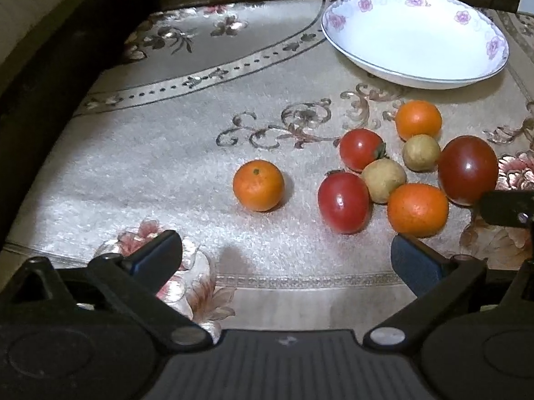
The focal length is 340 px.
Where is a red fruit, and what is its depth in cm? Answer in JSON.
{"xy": [467, 162], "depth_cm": 17.7}
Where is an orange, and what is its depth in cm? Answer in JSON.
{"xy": [257, 180], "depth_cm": 19.3}
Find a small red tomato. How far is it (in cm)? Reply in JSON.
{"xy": [343, 197], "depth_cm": 18.1}
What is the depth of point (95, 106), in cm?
28.4
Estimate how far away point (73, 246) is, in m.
0.186
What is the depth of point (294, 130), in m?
0.249
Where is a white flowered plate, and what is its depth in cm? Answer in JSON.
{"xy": [419, 38], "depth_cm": 31.4}
